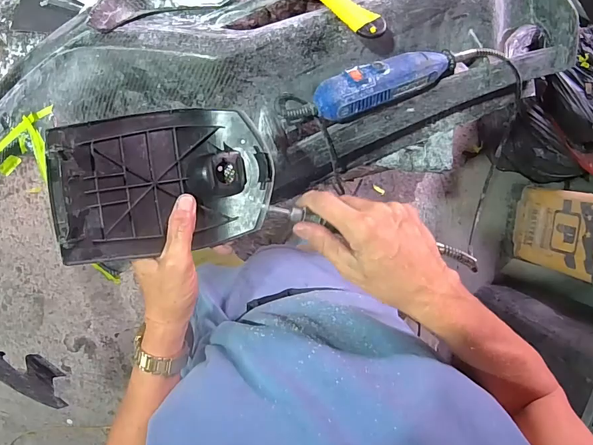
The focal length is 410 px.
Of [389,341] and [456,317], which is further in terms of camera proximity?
[389,341]

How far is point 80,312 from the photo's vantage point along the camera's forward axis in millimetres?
1350

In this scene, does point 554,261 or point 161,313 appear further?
point 554,261

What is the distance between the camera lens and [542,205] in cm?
141.4

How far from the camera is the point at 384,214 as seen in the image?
327 mm

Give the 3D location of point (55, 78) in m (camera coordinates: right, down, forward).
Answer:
(-0.285, -0.174, 0.408)

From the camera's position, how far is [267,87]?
0.447 metres

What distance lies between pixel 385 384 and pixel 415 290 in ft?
0.258

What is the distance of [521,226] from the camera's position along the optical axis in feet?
5.001

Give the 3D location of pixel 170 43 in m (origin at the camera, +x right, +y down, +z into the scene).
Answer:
(-0.133, -0.197, 0.402)

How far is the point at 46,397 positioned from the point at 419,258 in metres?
0.896

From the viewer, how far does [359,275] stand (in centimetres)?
33.1

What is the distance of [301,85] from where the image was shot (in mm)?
464

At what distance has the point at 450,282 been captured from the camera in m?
0.333

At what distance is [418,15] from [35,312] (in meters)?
1.572

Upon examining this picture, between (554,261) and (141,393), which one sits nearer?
(141,393)

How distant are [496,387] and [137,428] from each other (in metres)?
0.350

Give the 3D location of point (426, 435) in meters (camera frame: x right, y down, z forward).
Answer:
(0.094, 0.146, 0.247)

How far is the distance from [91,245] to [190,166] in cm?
11.2

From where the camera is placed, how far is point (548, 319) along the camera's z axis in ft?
3.928

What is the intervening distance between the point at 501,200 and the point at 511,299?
0.454 m
